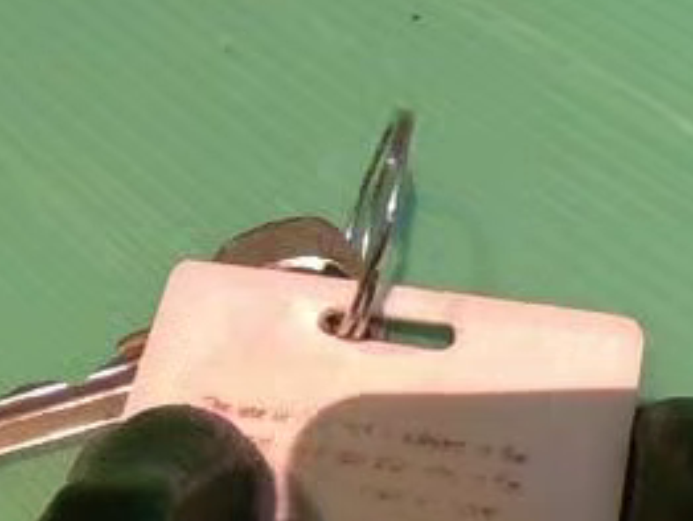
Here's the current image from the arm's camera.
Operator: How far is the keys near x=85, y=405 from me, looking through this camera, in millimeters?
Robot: About 117 mm.
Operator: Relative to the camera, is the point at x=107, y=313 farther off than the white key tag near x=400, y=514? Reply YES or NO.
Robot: YES.
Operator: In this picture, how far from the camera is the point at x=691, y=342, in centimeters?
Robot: Around 11.1 cm.
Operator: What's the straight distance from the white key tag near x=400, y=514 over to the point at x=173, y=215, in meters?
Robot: Around 0.052 m.
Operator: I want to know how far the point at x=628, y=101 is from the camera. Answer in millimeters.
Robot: Looks like 130 mm.
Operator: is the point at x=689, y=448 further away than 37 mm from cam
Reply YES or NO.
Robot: YES.
